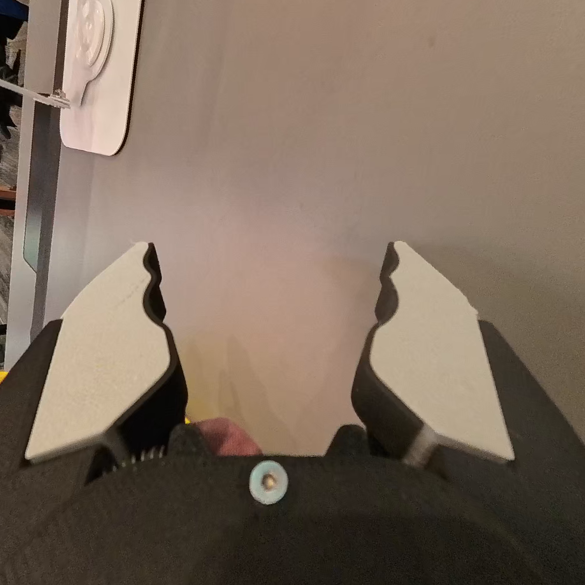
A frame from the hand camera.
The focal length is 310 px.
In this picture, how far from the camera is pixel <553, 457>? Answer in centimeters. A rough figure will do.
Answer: That's 6 cm.
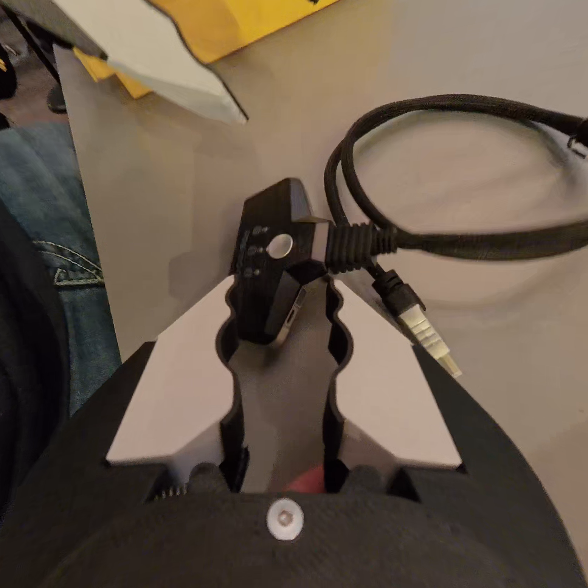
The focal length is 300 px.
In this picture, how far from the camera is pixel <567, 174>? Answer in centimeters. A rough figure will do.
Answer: That's 19 cm.
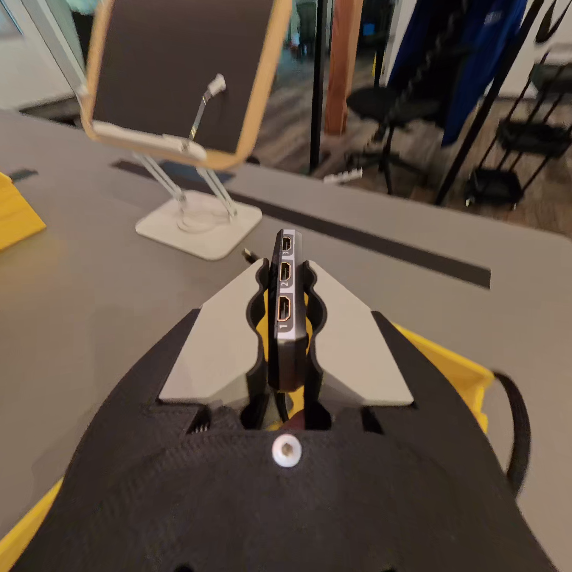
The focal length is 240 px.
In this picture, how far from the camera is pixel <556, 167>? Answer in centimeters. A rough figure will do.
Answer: That's 195 cm.
